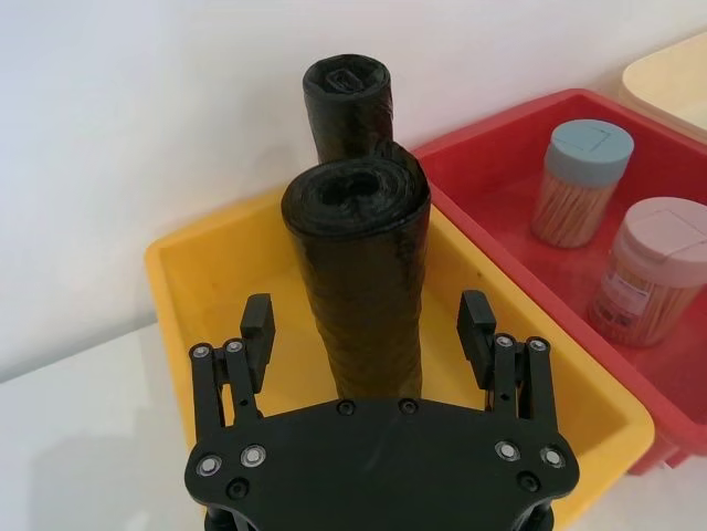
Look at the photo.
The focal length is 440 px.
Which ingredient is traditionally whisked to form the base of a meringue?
Egg whites
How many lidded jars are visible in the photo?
Two jars
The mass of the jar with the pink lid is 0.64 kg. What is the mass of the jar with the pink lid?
The mass of the jar with the pink lid is 0.64 kg.
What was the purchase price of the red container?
The price of the red container cannot be determined from the photo.
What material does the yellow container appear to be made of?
The yellow container appears to be made of plastic.
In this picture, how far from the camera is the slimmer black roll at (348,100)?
205 mm
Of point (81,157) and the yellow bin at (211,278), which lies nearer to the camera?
point (81,157)
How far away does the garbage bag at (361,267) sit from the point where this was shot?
152 mm
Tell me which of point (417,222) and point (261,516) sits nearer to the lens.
point (261,516)
